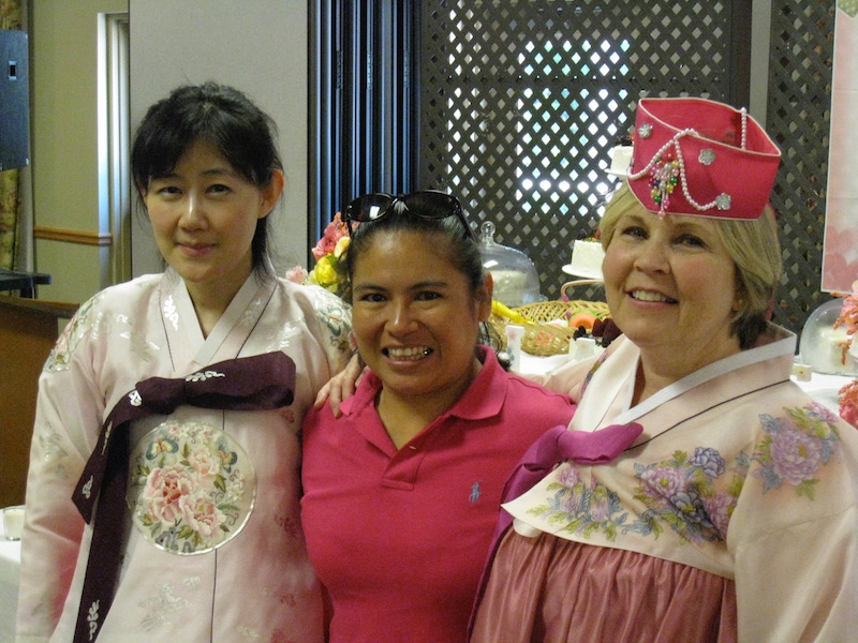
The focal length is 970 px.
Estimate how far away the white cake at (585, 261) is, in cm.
370.3
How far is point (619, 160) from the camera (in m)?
2.949
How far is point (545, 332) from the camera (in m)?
3.066
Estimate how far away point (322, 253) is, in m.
2.410
